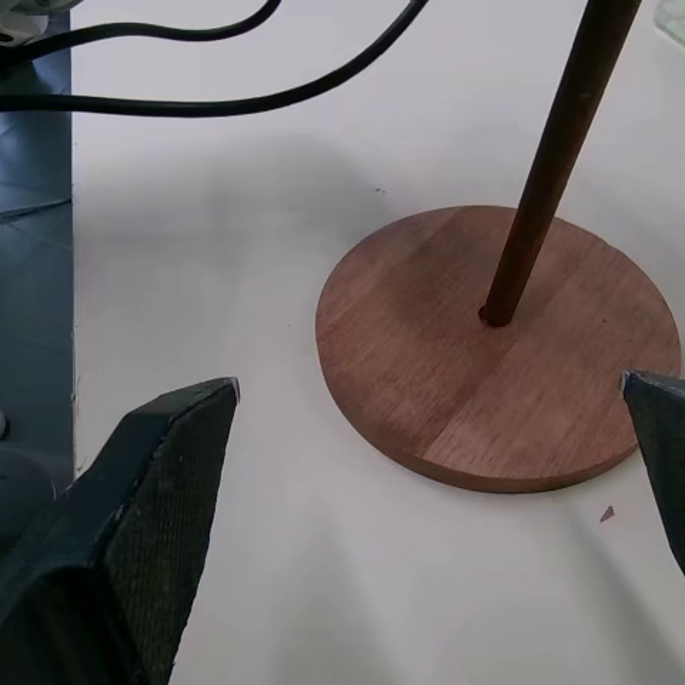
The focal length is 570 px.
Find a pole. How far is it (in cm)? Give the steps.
Position in the image: (570, 124)
Endpoints: (536, 151), (572, 165)
Size in the image = √((572 − 536)² + (165 − 151)²) = 39 px
Actual size ≈ 1.1 cm
Distance = focal length × actual size ÷ size in the image = 570 × 1.1 ÷ 39 = 16.1 cm
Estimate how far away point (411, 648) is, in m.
0.155
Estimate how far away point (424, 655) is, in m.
0.154
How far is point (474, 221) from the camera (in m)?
0.252
